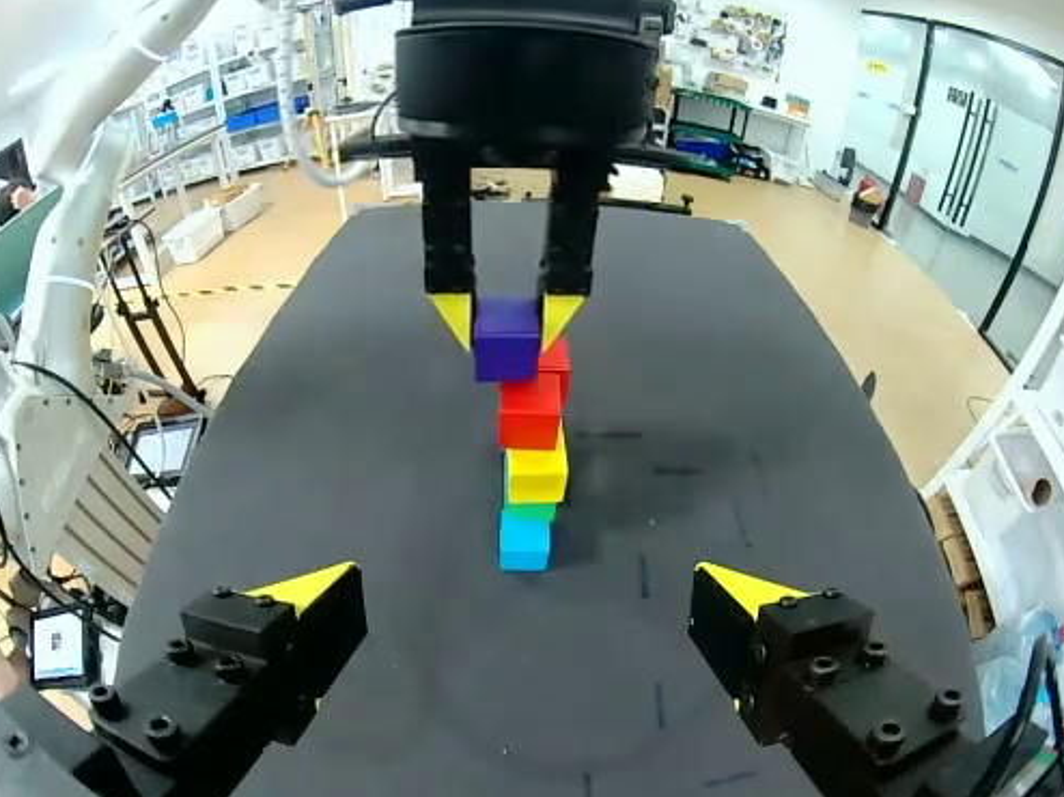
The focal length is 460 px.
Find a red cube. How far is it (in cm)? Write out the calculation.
Location: (533, 406)
Edge pixels: (500, 411), (561, 411)
Size in the image = 561 - 500 = 61 px
Actual size ≈ 3.0 cm
Depth = focal length * actual size / size in the image = 460 * 3.0 / 61 = 22.6 cm
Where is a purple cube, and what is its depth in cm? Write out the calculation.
Location: (509, 319)
Edge pixels: (507, 298), (507, 380)
Size in the image = 380 - 298 = 82 px
Actual size ≈ 4.0 cm
Depth = focal length * actual size / size in the image = 460 * 4.0 / 82 = 22.4 cm
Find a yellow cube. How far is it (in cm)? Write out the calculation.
Location: (537, 474)
Edge pixels: (507, 464), (567, 464)
Size in the image = 567 - 507 = 60 px
Actual size ≈ 3.1 cm
Depth = focal length * actual size / size in the image = 460 * 3.1 / 60 = 23.8 cm
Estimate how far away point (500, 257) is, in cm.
56.5
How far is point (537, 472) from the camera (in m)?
0.234
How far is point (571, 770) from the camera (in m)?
0.196
